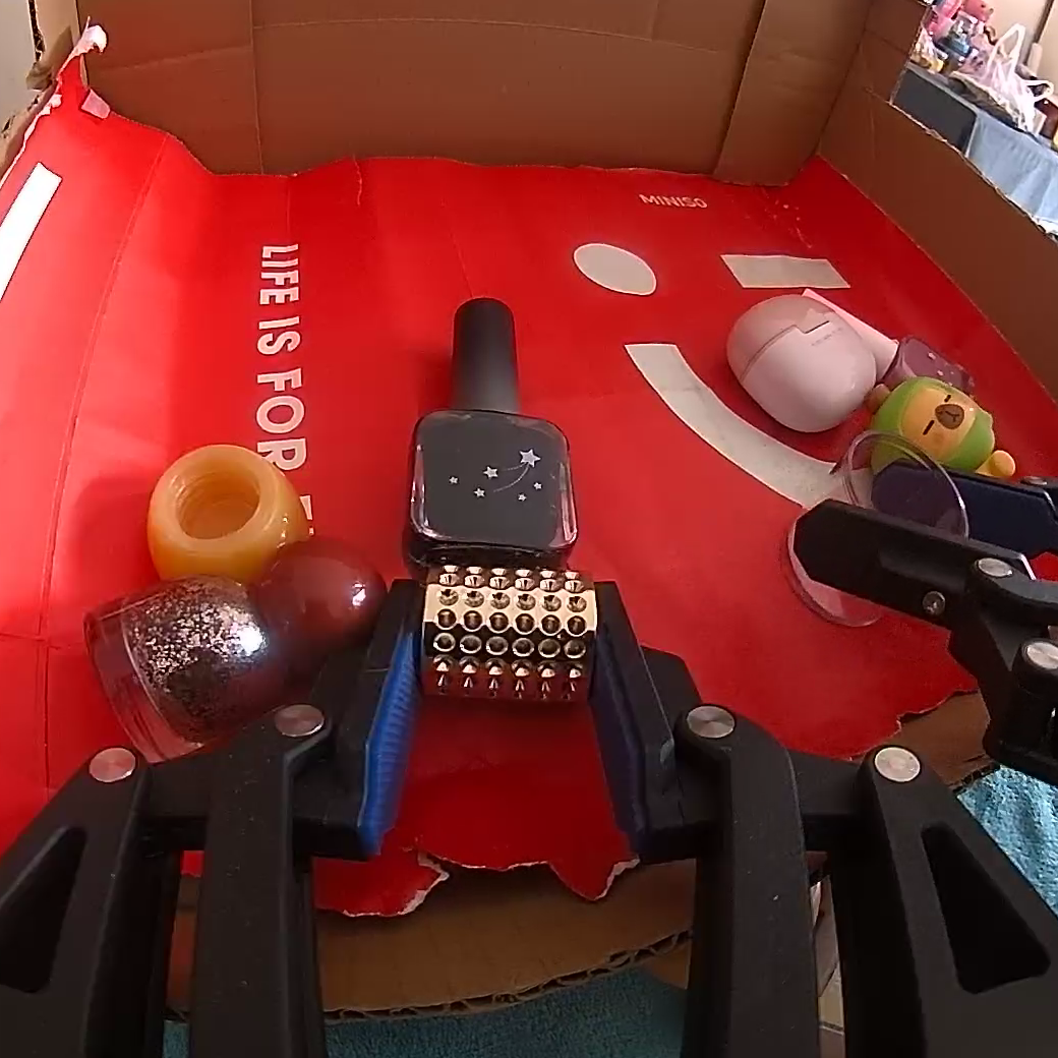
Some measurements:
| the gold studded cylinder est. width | 29 millimetres |
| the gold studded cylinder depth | 102 millimetres |
